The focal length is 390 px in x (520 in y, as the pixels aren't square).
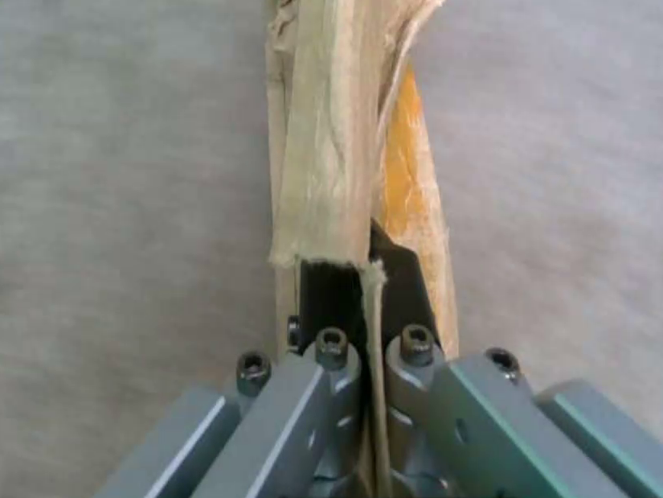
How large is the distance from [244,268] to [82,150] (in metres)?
0.07

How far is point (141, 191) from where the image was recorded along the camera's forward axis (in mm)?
145

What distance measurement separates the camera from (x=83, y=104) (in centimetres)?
14.0

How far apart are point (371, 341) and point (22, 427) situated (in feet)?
0.40

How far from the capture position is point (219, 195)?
0.15 m

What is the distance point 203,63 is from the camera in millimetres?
156

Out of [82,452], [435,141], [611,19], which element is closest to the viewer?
[82,452]

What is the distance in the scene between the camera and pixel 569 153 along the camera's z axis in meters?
0.22

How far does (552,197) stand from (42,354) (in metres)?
0.24

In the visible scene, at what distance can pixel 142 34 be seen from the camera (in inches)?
5.85

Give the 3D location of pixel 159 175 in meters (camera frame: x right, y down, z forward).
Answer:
(-0.066, -0.021, 0.147)

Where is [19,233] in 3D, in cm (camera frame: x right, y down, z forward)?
(-10.9, -0.4, 13.0)

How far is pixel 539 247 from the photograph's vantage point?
0.21 meters

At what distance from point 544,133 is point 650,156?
82mm

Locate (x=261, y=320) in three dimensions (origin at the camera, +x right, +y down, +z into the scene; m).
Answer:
(-0.028, 0.022, 0.157)

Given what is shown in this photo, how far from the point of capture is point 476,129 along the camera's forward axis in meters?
0.20

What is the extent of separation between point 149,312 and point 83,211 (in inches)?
1.44

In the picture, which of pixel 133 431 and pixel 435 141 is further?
pixel 435 141

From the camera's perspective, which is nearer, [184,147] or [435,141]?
[184,147]

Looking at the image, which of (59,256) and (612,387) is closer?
(59,256)

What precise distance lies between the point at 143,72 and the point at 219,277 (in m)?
0.07

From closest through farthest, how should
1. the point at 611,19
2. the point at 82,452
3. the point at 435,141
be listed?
1. the point at 82,452
2. the point at 435,141
3. the point at 611,19

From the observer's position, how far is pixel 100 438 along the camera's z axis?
0.14 metres
